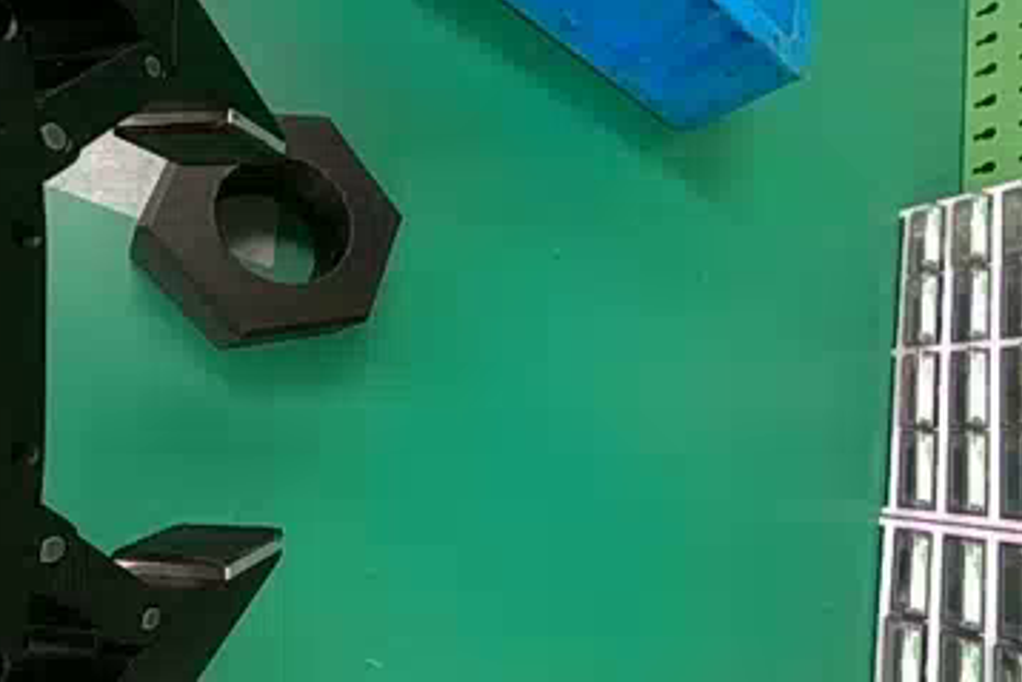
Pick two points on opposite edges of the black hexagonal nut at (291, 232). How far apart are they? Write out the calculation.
Physical span: about 9.2 cm
Endpoints: (164, 288), (384, 192)
Apparent span = sqrt((384 - 164)^2 + (288 - 192)^2) = 240 px
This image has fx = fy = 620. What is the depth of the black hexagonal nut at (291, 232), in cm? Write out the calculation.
Depth = focal length * physical span / apparent span = 620 * 9.2 / 240 = 23.8 cm
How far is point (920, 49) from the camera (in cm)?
75.2
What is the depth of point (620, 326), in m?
0.406
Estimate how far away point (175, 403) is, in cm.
25.2
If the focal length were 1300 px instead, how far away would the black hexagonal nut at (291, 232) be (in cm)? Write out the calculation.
Depth = focal length * physical span / apparent span = 1300 * 9.2 / 240 = 49.8 cm
